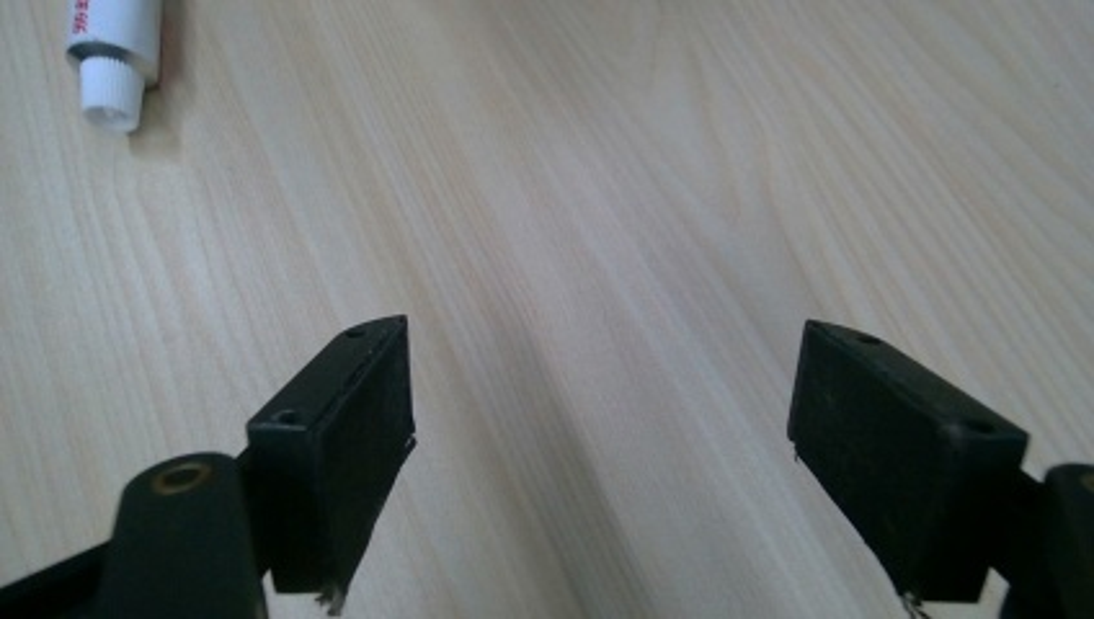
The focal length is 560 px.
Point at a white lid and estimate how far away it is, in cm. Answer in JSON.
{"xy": [112, 83], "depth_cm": 16.2}
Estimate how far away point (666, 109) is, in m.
0.198
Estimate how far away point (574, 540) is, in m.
0.161
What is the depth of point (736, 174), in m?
0.195
